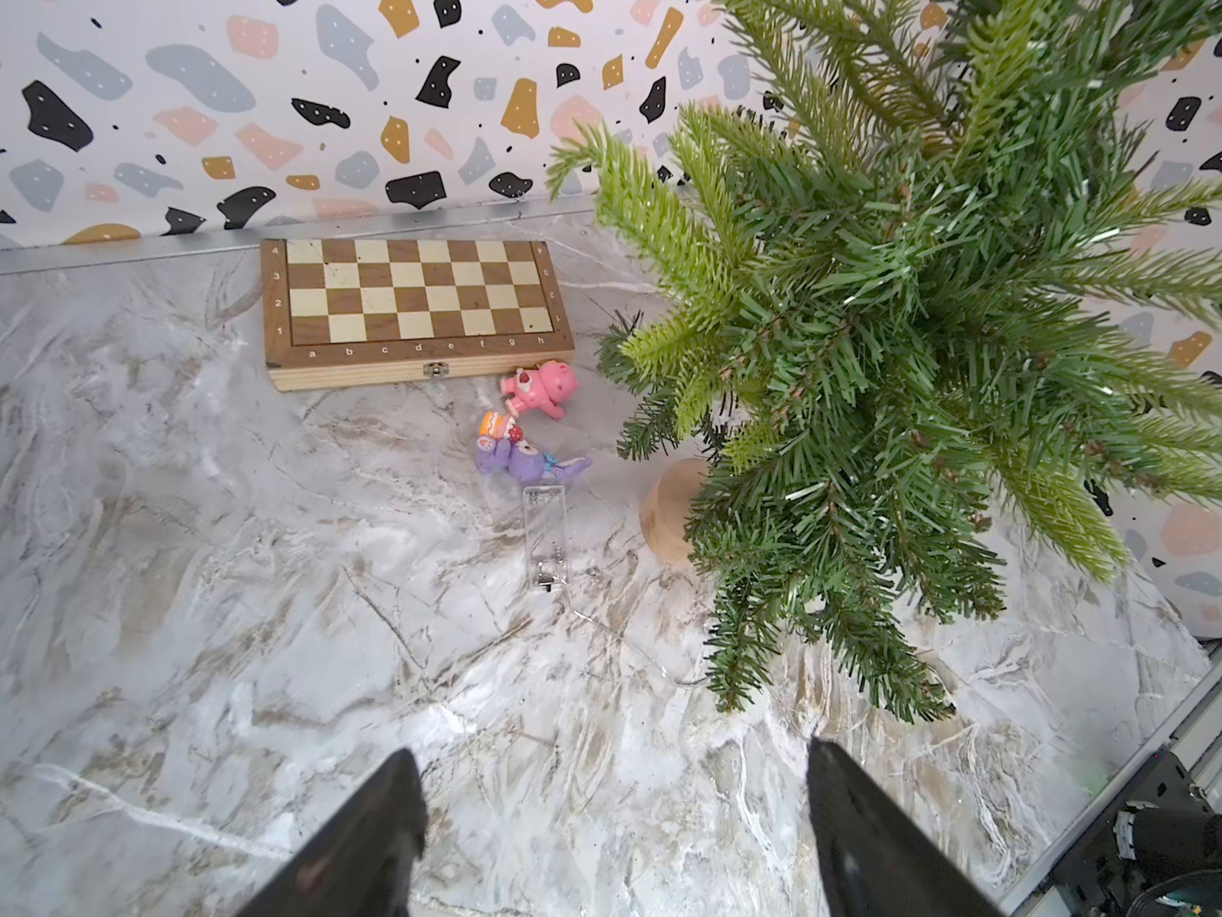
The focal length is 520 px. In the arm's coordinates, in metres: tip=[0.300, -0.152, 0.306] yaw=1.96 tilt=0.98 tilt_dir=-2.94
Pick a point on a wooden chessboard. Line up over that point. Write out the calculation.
Wooden chessboard: at (411, 300)
Where the gripper would land: (503, 770)
Gap right in the image ≈ -0.114 m
Gap up in the image ≈ 0.326 m
Image right, in the arm's axes = (cos(yaw), sin(yaw)) = (cos(1.96), sin(1.96)) = (-0.379, 0.925)
Image up, in the arm's axes = (-sin(yaw), cos(yaw)) = (-0.925, -0.379)
Move = gap right * image right + gap up * image up = -0.114 * (-0.379, 0.925) + 0.326 * (-0.925, -0.379) = (-0.258, -0.229) m
Target = tip + move = (0.300, -0.152) + (-0.258, -0.229) = (0.042, -0.381) m
Distance to move = sqrt((-0.258)^2 + (-0.229)^2) = 0.345 m
Lined up before moving (within 0.02 m)? 0.345 >= 0.02, so no
